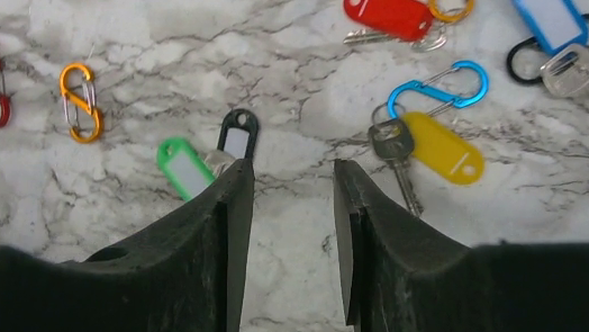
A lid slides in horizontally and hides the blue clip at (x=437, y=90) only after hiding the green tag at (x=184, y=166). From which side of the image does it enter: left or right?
Left
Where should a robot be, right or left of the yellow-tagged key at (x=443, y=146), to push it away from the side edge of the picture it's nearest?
Right
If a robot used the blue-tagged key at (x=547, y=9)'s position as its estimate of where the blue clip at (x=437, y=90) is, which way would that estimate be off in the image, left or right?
Right
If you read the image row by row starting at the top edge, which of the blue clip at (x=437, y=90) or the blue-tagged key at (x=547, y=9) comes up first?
The blue-tagged key
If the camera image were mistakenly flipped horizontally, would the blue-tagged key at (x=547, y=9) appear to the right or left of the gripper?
Left
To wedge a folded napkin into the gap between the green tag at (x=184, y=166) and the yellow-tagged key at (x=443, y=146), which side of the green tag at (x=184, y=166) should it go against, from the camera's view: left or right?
Right
